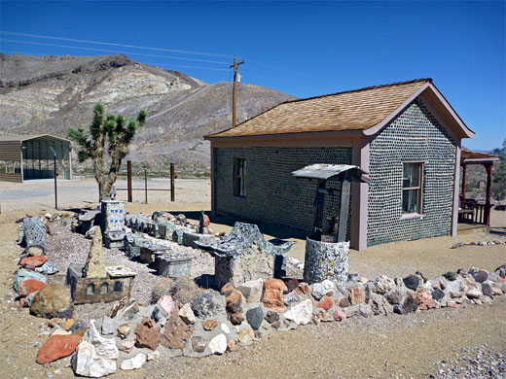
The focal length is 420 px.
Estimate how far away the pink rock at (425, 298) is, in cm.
625.0
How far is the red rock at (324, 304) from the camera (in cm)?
581.2
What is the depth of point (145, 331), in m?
4.660
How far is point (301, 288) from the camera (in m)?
5.852
